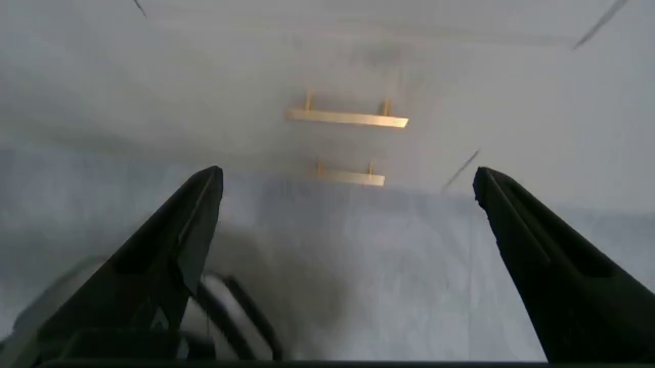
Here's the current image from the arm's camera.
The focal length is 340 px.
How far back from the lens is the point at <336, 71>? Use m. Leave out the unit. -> 0.346
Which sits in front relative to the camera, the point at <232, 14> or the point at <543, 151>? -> point at <232, 14>
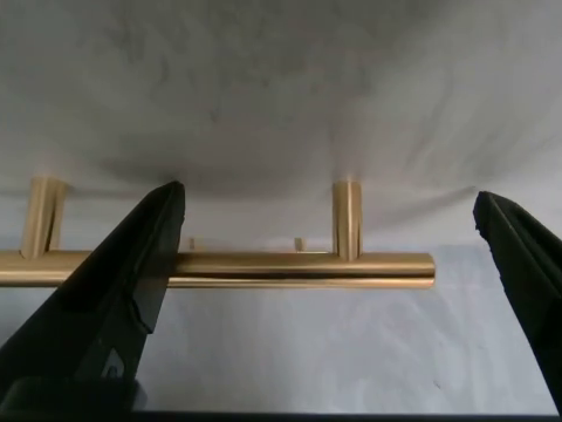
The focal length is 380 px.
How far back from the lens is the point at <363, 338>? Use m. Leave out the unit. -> 0.516
